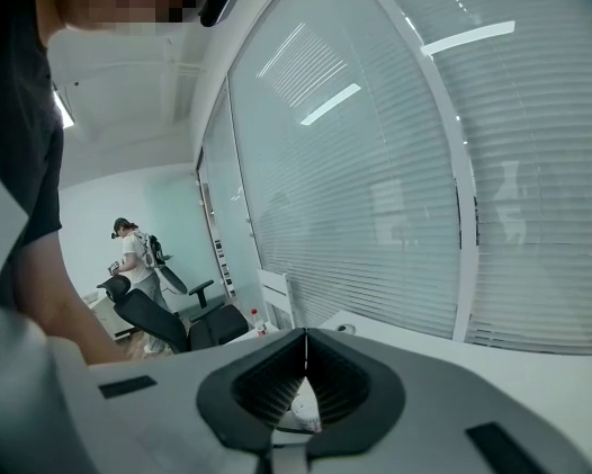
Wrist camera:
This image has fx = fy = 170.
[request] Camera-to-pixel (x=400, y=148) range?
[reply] 338 millimeters, roughly.
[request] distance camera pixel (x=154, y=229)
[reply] 2279 millimeters, roughly.
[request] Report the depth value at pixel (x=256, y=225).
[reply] 1059 millimeters.
